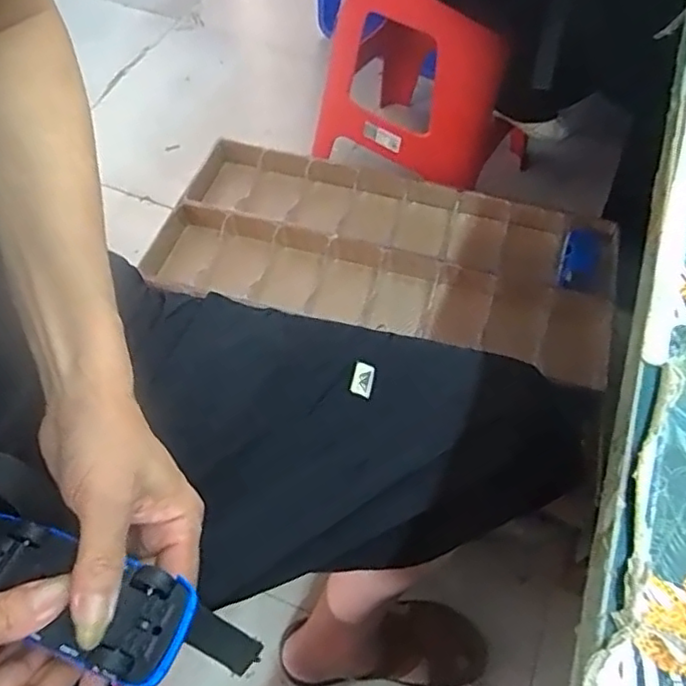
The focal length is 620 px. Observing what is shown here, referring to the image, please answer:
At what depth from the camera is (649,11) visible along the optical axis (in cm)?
76.6

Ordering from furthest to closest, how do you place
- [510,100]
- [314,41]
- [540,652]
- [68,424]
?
[314,41] > [510,100] > [540,652] > [68,424]

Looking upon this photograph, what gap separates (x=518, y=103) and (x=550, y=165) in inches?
15.71

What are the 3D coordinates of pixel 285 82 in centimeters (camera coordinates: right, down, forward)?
(-19.7, -89.1, 211.9)

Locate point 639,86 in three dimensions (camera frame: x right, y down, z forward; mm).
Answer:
(388, -336, 811)

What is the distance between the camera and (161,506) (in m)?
0.332

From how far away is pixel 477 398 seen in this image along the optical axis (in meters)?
0.484

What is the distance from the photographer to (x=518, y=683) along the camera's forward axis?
2.688 feet

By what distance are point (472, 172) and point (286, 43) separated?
1.300 m

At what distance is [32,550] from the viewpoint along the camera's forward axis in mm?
323

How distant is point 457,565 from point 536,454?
0.521 meters

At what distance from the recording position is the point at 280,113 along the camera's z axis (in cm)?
211.6

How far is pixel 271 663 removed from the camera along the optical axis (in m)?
0.830

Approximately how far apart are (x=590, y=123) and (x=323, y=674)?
3.954 ft

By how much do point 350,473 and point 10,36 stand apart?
1.088 feet

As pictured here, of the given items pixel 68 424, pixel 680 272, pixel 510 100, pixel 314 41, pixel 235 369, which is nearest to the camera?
pixel 680 272

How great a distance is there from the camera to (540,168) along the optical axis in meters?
1.409

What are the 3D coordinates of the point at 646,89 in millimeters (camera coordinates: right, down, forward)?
(392, -327, 800)

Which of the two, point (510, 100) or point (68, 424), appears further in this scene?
point (510, 100)

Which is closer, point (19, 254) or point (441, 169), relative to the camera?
point (19, 254)

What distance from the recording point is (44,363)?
1.138ft

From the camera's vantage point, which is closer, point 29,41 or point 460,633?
point 29,41

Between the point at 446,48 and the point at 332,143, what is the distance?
34.4 cm
